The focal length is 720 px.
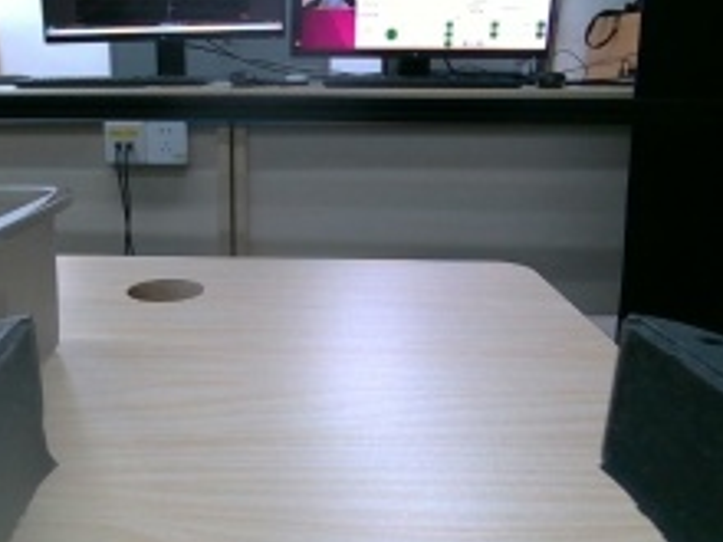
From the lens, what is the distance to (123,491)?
0.23 meters

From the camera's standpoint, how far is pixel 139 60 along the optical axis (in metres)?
1.81

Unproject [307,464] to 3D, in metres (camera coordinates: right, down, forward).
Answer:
(-0.020, 0.070, 0.255)

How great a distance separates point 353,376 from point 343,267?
0.619ft

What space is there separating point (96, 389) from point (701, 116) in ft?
3.60

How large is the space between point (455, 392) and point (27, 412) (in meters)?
0.25

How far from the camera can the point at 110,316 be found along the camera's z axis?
0.39 metres

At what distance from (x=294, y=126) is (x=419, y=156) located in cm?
24.8

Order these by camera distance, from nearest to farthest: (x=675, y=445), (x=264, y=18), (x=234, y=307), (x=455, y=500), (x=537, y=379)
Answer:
(x=675, y=445) < (x=455, y=500) < (x=537, y=379) < (x=234, y=307) < (x=264, y=18)

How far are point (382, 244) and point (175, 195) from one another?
433 mm

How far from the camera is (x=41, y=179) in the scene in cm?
139.2

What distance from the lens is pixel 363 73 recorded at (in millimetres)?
1717

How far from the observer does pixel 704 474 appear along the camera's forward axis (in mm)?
82

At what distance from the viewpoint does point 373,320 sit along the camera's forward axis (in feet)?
1.35

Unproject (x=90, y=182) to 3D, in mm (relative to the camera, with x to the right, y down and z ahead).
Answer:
(-553, -182, 1409)

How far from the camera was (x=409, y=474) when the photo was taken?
10.00 inches

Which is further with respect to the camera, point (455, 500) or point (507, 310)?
point (507, 310)

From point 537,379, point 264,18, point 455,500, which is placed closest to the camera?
point 455,500

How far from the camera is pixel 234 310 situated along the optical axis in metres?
0.41

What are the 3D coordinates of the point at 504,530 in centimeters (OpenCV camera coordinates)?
(4.4, 8.1, 22.5)

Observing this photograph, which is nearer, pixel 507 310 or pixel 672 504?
pixel 672 504

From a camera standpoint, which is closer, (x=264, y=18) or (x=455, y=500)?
(x=455, y=500)

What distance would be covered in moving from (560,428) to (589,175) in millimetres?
1190
